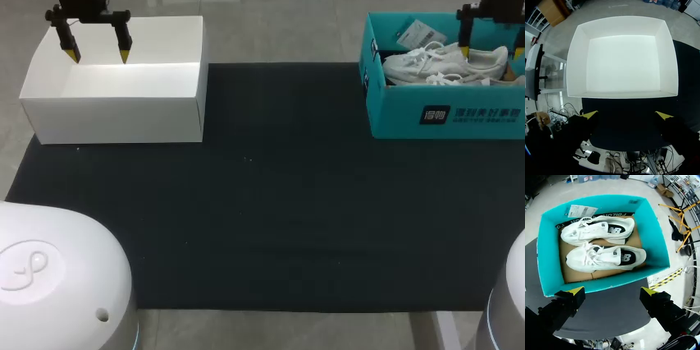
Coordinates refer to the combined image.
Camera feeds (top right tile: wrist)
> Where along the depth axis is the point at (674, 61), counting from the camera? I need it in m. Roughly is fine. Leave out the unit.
0.18
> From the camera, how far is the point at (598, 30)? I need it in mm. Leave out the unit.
304
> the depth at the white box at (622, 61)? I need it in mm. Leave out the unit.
341
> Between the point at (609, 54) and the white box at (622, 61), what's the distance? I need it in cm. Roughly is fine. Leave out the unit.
7
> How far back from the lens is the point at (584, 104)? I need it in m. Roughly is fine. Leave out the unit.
0.39
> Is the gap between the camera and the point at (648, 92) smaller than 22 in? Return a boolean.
True
